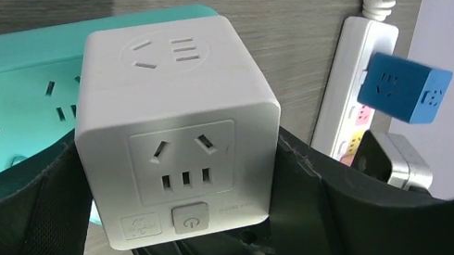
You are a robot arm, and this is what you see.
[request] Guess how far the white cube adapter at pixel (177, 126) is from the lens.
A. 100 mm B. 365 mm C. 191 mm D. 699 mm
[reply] A.
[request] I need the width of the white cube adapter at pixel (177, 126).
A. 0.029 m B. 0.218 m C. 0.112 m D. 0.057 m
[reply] D.
